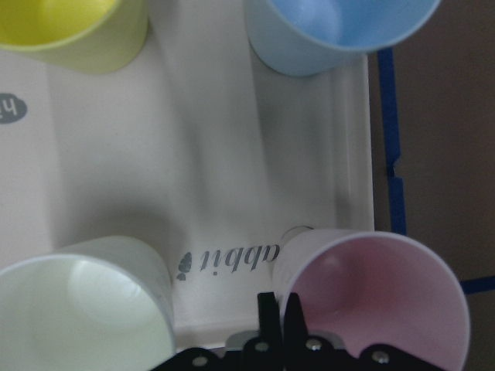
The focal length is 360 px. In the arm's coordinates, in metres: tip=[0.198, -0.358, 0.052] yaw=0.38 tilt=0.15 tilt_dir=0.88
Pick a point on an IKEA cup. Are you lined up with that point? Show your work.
IKEA cup: pixel (85, 307)
Where the gripper would land: (258, 279)
Error right in the picture: about -0.099 m
Error up in the picture: about -0.008 m
Picture right, in the arm's axes = (cos(yaw), sin(yaw)) = (cos(0.38), sin(0.38)) = (0.929, 0.371)
Picture up, in the arm's axes = (-sin(yaw), cos(yaw)) = (-0.371, 0.929)
Move = error right * picture right + error up * picture up = -0.099 * (0.929, 0.371) + (-0.008) * (-0.371, 0.929) = (-0.089, -0.044) m
Target = tip + move = (0.198, -0.358) + (-0.089, -0.044) = (0.109, -0.402) m
Length of the move = sqrt((-0.089)^2 + (-0.044)^2) = 0.099 m
Lined up (within 0.02 m)? 0.099 >= 0.02, so no
